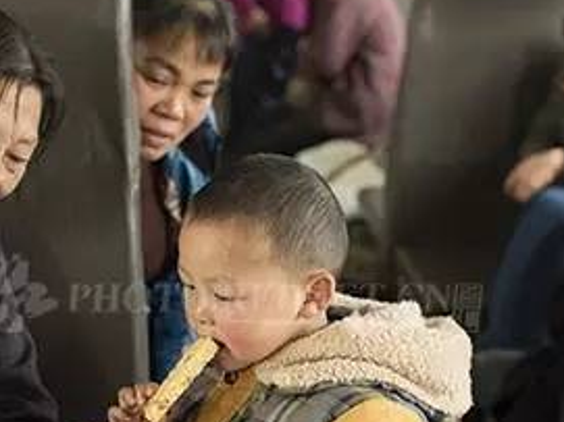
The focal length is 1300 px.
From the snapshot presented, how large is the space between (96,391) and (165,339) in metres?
0.14

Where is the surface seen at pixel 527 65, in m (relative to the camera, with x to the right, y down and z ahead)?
(0.54, -0.32, 2.94)

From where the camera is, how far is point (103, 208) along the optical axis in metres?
1.62

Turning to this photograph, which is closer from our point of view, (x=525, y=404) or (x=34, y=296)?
(x=34, y=296)

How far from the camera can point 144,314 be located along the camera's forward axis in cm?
171

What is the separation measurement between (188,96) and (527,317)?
1079mm

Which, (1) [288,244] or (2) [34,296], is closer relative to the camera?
(1) [288,244]

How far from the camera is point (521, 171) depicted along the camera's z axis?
2.63 m

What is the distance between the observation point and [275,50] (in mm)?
5238

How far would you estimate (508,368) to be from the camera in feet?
7.80

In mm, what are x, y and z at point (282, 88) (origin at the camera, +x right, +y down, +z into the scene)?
(-1, -473, 5092)

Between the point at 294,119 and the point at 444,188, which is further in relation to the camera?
the point at 294,119

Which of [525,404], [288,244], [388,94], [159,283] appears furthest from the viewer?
[388,94]

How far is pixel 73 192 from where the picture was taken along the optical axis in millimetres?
1618

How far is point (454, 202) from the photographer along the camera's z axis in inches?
120

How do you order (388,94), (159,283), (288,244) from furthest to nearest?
1. (388,94)
2. (159,283)
3. (288,244)

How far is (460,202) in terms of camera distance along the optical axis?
305 centimetres

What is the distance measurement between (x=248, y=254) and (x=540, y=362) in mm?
1123

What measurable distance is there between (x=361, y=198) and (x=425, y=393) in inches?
89.6

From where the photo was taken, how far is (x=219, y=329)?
1.26m

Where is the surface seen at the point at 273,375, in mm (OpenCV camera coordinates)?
(-8, 162, 1282)

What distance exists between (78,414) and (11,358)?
21cm

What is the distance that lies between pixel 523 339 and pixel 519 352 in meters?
0.13
